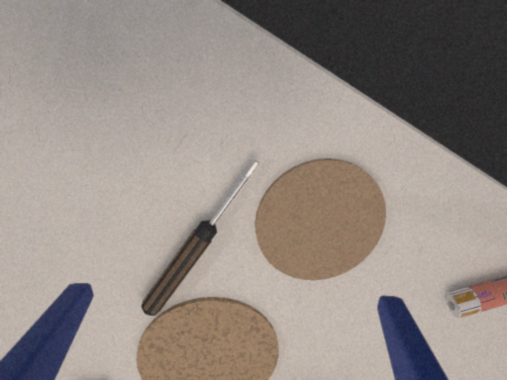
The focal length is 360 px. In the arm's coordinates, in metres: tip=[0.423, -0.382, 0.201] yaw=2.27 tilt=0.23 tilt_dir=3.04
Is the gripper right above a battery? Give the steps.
Battery: pixel (477, 298)
Where the gripper would land: (221, 181)
Error right in the picture ≈ 0.179 m
Error up in the picture ≈ -0.087 m
Picture right, in the arm's axes = (cos(yaw), sin(yaw)) = (cos(2.27), sin(2.27)) = (-0.644, 0.765)
Picture up, in the arm's axes = (-sin(yaw), cos(yaw)) = (-0.765, -0.644)
Move = error right · picture right + error up · picture up = 0.179 · (-0.644, 0.765) + (-0.087) · (-0.765, -0.644) = (-0.049, 0.193) m
Target = tip + move = (0.423, -0.382) + (-0.049, 0.193) = (0.374, -0.189) m
Length of the move = √((-0.049)² + 0.193²) = 0.199 m
Lined up (within 0.02 m)? 0.199 ≥ 0.02, so no
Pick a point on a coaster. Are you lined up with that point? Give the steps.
Coaster: pixel (320, 219)
Where the gripper would land: (221, 181)
Error right in the picture ≈ 0.063 m
Error up in the picture ≈ -0.026 m
Picture right, in the arm's axes = (cos(yaw), sin(yaw)) = (cos(2.27), sin(2.27)) = (-0.644, 0.765)
Picture up, in the arm's axes = (-sin(yaw), cos(yaw)) = (-0.765, -0.644)
Move = error right · picture right + error up · picture up = 0.063 · (-0.644, 0.765) + (-0.026) · (-0.765, -0.644) = (-0.021, 0.065) m
Target = tip + move = (0.423, -0.382) + (-0.021, 0.065) = (0.402, -0.317) m
Length of the move = √((-0.021)² + 0.065²) = 0.068 m
Lined up (within 0.02 m)? 0.068 ≥ 0.02, so no
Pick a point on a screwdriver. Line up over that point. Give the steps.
Screwdriver: pixel (188, 254)
Where the gripper would land: (221, 181)
Error right in the picture ≈ -0.020 m
Error up in the picture ≈ -0.043 m
Picture right, in the arm's axes = (cos(yaw), sin(yaw)) = (cos(2.27), sin(2.27)) = (-0.644, 0.765)
Picture up, in the arm's axes = (-sin(yaw), cos(yaw)) = (-0.765, -0.644)
Move = error right · picture right + error up · picture up = -0.020 · (-0.644, 0.765) + (-0.043) · (-0.765, -0.644) = (0.046, 0.012) m
Target = tip + move = (0.423, -0.382) + (0.046, 0.012) = (0.469, -0.370) m
Length of the move = √(0.046² + 0.012²) = 0.048 m
Lined up already (within 0.02 m)? 0.048 ≥ 0.02, so no
